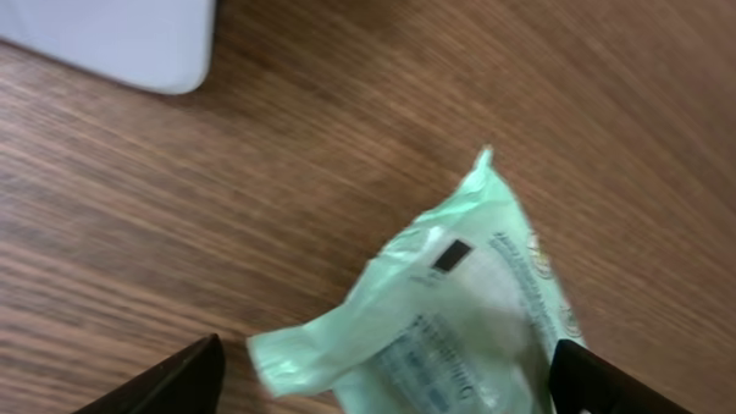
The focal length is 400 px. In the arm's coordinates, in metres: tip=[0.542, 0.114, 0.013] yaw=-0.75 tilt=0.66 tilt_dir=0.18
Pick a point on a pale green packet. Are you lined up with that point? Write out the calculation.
Pale green packet: pixel (450, 323)
Going straight down, the gripper lands at: (386, 357)
Error right in the image ≈ 0.013 m
Error up in the image ≈ 0.009 m
Image right, in the arm's axes = (cos(yaw), sin(yaw)) = (cos(-0.75), sin(-0.75)) = (0.732, -0.682)
Image up, in the arm's axes = (-sin(yaw), cos(yaw)) = (0.682, 0.732)
Move = error right · image right + error up · image up = 0.013 · (0.732, -0.682) + 0.009 · (0.682, 0.732) = (0.016, -0.002) m
New position = tip + move = (0.542, 0.114) + (0.016, -0.002) = (0.558, 0.112) m
Length of the move = √(0.016² + (-0.002)²) = 0.016 m
Lined up (within 0.02 m)? 0.016 < 0.02, so yes
